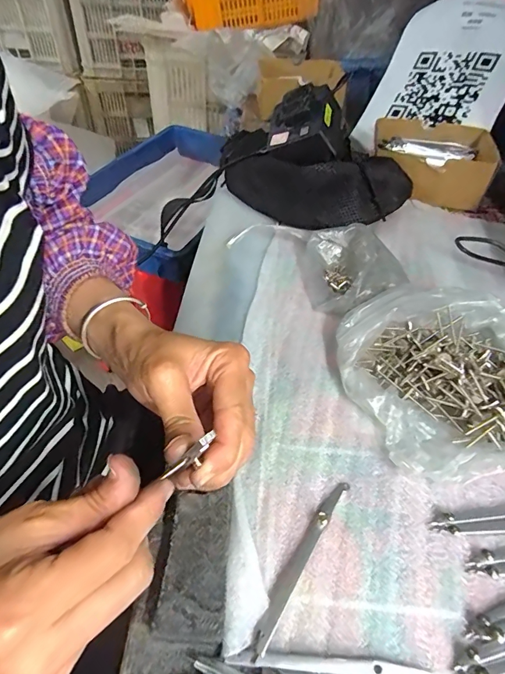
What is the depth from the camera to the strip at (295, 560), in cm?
27.6
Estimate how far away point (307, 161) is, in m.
0.488
